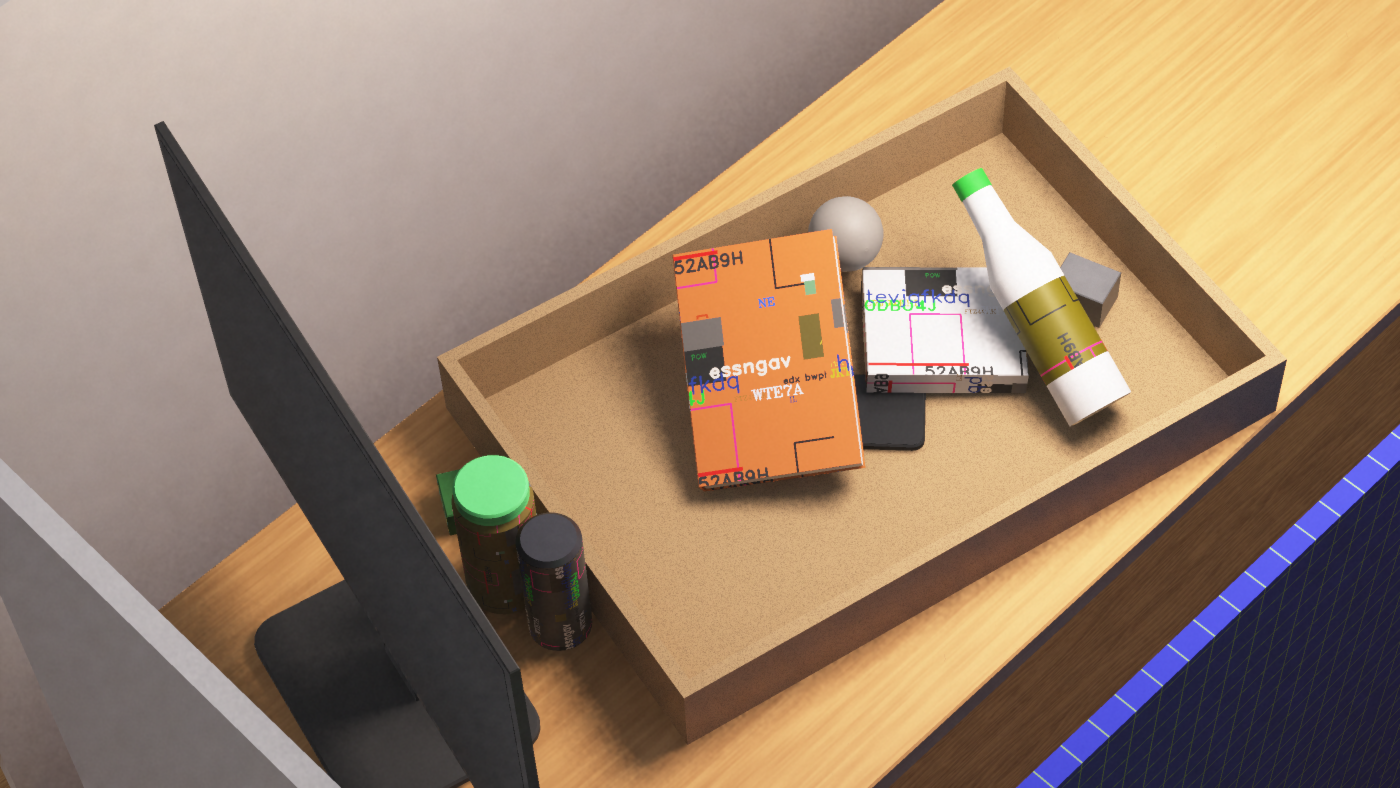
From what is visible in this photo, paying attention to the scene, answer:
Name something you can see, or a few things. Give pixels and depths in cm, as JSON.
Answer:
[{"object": "monitor", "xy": [400, 607], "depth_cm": 213.2}, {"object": "bottle", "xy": [1042, 307], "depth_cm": 244.0}]

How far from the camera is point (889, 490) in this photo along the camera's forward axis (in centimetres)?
245.0

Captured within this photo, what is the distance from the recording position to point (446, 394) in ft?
8.18

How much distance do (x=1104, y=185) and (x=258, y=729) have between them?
99.8 cm

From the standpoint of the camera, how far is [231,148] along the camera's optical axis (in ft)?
8.72

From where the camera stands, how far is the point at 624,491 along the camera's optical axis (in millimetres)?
2459

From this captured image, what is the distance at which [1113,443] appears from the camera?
238.3 centimetres

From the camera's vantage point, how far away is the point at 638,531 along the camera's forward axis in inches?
95.83

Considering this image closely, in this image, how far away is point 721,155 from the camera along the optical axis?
3326mm

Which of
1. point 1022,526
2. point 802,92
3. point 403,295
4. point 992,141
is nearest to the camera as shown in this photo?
point 1022,526

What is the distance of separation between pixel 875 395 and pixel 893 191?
0.24 meters

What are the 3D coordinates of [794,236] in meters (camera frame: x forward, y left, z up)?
(2.457, -0.081, 0.135)

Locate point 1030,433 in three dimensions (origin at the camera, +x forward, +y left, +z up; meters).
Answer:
(2.480, -0.285, -0.034)

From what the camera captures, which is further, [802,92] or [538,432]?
[802,92]

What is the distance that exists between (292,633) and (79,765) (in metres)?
0.24

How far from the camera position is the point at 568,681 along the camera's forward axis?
92.68 inches

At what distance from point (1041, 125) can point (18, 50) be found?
0.90 m

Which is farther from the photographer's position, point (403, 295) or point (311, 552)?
point (403, 295)
